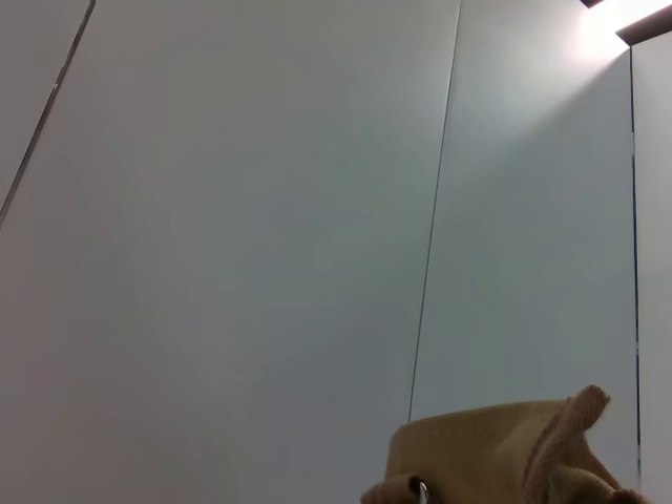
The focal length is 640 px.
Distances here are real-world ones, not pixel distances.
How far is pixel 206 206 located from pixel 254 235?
0.05m

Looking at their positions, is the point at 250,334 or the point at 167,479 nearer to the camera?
the point at 167,479

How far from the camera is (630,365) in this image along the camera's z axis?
36.13 inches

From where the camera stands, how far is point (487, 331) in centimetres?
75.5

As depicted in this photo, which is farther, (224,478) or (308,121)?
(308,121)

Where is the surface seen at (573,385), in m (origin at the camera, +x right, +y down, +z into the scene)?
(0.314, 0.169, 0.828)

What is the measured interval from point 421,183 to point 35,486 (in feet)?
1.63

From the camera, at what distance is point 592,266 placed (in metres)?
0.93

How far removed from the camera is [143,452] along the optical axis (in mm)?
480

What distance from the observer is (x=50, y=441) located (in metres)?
0.44

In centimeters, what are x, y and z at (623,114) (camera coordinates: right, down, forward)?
(49.2, -23.5, 108.2)

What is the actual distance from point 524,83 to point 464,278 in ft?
1.12

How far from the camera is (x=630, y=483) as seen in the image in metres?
0.85

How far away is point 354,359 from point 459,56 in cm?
43.9

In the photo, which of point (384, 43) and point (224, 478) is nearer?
point (224, 478)

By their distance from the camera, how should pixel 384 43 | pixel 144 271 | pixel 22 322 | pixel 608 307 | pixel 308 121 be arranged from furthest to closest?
pixel 608 307, pixel 384 43, pixel 308 121, pixel 144 271, pixel 22 322

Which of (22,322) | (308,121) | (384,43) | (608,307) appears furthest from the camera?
(608,307)

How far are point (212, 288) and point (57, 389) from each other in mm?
145

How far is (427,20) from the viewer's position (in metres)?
0.80

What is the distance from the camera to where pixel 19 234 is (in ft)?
1.50

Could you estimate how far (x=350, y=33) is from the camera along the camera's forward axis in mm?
711

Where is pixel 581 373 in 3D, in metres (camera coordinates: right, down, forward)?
(0.330, 0.155, 0.845)

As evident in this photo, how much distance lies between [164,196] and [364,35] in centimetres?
32.8
